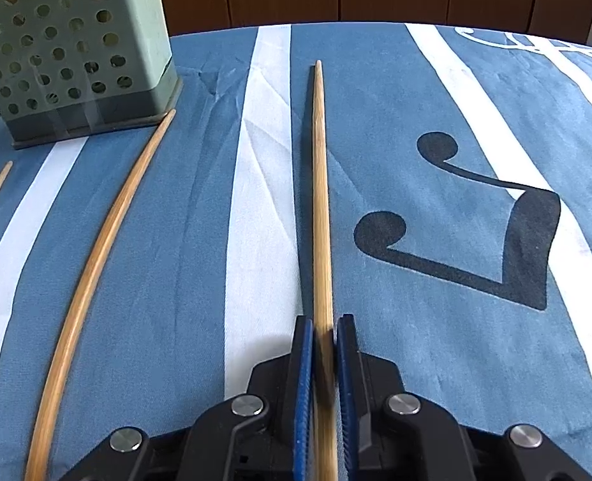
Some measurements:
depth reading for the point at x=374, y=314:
5.4 inches.
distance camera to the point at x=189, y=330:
5.4 inches.
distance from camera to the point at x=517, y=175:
7.0 inches.
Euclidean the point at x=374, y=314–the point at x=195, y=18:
53.4 inches.
